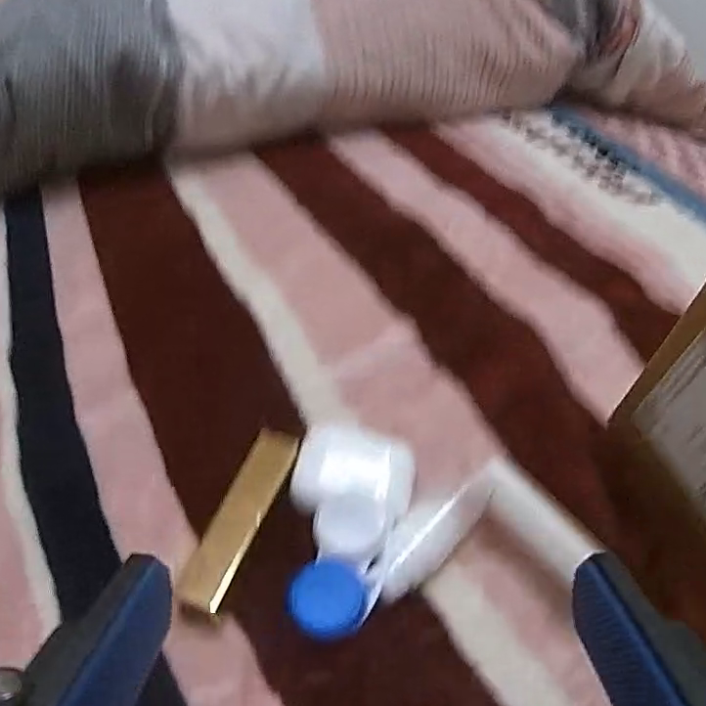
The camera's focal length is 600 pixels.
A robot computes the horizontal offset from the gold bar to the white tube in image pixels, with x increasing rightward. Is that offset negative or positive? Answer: positive
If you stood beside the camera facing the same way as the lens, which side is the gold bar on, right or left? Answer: left
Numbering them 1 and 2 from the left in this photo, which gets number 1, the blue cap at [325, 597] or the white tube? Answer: the blue cap
